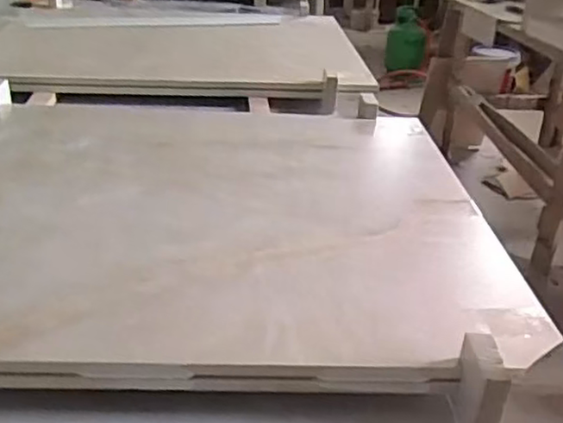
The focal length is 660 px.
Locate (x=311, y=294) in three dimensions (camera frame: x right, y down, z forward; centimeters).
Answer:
(2.0, 5.6, 44.5)

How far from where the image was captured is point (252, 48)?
100.2 centimetres

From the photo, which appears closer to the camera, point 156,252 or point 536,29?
point 156,252

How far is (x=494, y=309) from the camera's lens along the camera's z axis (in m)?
0.438

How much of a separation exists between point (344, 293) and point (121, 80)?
50.0 cm

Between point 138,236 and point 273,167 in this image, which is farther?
point 273,167

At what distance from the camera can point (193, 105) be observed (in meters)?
0.852

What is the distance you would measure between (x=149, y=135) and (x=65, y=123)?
8.9cm

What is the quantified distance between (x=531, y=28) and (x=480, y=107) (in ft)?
2.593

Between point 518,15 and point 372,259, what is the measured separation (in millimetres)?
1670

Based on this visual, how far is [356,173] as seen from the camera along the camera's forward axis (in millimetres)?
617

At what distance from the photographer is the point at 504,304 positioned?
44.4 cm

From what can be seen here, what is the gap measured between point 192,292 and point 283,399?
9.5 centimetres

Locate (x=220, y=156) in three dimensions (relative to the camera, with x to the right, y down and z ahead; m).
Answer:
(-0.060, -0.053, 0.640)

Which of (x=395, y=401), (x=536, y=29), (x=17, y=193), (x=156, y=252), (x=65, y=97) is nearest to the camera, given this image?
(x=395, y=401)

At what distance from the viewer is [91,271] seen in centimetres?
45.0

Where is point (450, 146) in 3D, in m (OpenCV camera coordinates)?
(0.687, -0.265, 2.679)

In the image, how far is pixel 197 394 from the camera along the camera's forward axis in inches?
15.25

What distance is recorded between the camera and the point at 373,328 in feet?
1.358

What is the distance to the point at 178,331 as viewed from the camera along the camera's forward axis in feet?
1.300

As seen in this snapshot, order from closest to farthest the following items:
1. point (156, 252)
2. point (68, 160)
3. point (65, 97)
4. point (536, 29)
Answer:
point (156, 252), point (68, 160), point (65, 97), point (536, 29)

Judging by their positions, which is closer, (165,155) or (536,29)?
(165,155)

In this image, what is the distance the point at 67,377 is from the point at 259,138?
0.362 meters
